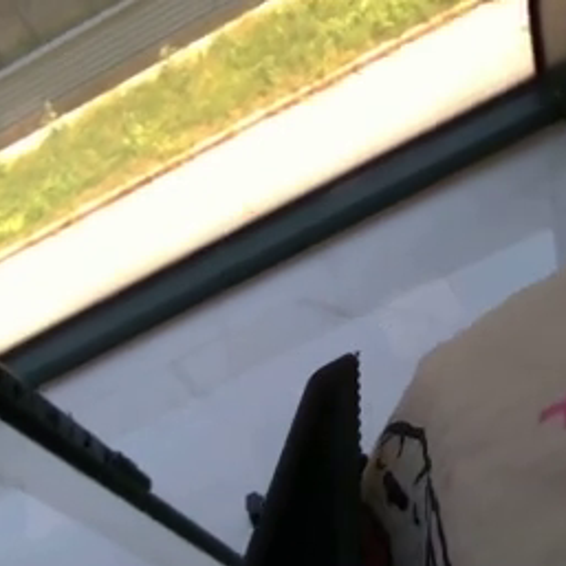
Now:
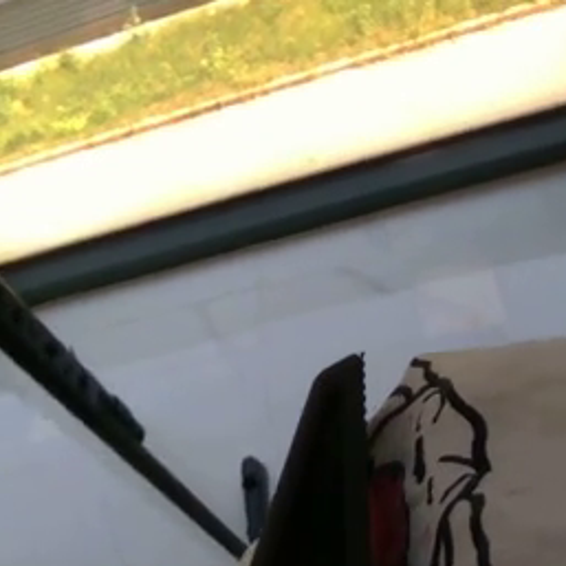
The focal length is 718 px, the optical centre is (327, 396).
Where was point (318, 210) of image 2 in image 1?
[265, 253]
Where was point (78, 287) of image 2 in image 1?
[52, 375]
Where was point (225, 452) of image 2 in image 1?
[229, 498]
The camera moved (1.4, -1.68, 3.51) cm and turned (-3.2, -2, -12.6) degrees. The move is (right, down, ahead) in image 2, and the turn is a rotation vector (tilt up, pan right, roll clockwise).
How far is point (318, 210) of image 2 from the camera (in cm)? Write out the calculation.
Same point in image 1: (265, 253)
Lens distortion: small
Corrected for the turn = (265, 253) rotated by (3.2, 2, 12.6) degrees = (327, 204)
Disparity in x = 327 - 318 = 9 px, too small to triangulate
Estimated depth ≈ 102.9 cm
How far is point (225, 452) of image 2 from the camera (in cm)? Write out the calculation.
Same point in image 1: (229, 498)
Lens distortion: small
Corrected for the turn = (229, 498) rotated by (3.2, 2, 12.6) degrees = (239, 437)
Disparity in y = 437 - 452 = -15 px
Pixels from centre = 437 - 396 = 41 px
Depth = (focal length · move down - pixels from centre · move ahead) / disparity = (718 · (-1.68) - 41 · 3.51) / (-15) = (-1206.24 - 143.91) / (-15) = -1350.15 / (-15) = 90.0 cm
